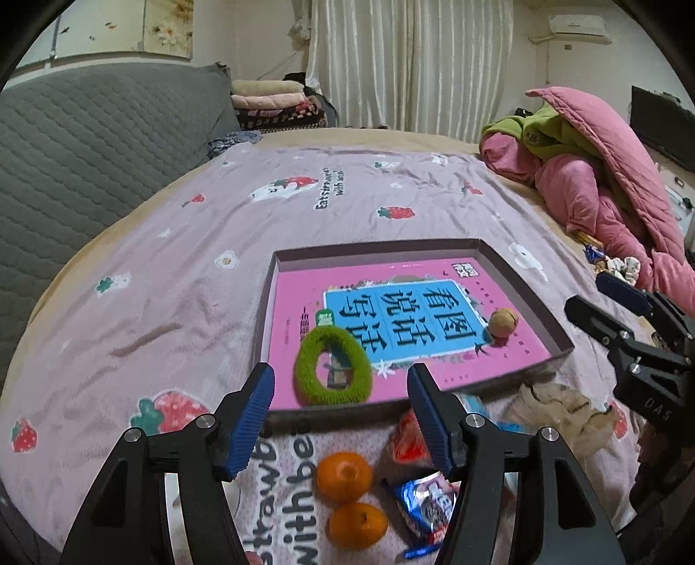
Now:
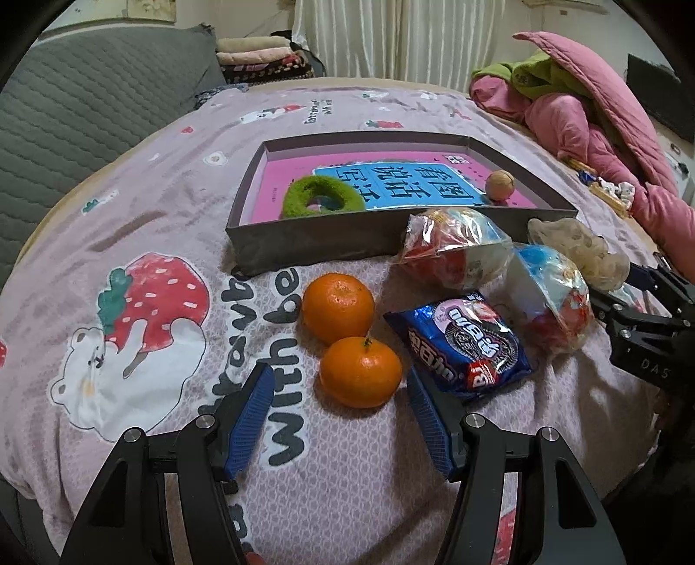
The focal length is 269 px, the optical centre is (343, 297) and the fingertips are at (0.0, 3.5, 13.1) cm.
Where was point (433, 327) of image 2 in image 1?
[413, 500]
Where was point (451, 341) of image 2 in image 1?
[423, 514]
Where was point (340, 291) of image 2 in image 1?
[345, 471]
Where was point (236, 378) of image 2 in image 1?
[269, 524]
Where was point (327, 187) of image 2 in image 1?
[337, 341]
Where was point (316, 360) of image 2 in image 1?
[327, 509]
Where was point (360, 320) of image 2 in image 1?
[360, 487]
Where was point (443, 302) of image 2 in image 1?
[426, 477]
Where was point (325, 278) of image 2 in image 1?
[335, 458]
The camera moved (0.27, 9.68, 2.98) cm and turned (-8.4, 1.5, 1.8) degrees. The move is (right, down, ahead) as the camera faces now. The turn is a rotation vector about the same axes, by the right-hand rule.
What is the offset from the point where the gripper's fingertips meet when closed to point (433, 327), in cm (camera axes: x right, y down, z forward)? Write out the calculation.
In image 1: (413, 500)
Lens distortion: too large to triangulate
Depth by eye ≈ 12.5 cm
Right of the camera ≈ 4.4 cm
Down from the camera ≈ 1.4 cm
From the fingertips = (right, down, depth) - fingertips = (4.4, 1.4, 12.5) - (0.0, 3.5, 13.1) = (4.4, -2.1, -0.6) cm
If I closed now, would that point be between the fingertips? no
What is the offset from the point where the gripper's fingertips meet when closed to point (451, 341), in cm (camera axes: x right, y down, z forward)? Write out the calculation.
In image 1: (423, 514)
Lens distortion: too large to triangulate
Depth by eye ≈ 11.6 cm
Right of the camera ≈ 5.0 cm
Down from the camera ≈ 2.0 cm
From the fingertips = (right, down, depth) - fingertips = (5.0, 2.0, 11.6) - (0.0, 3.5, 13.1) = (5.0, -1.5, -1.5) cm
If I closed now, would that point be between the fingertips? no
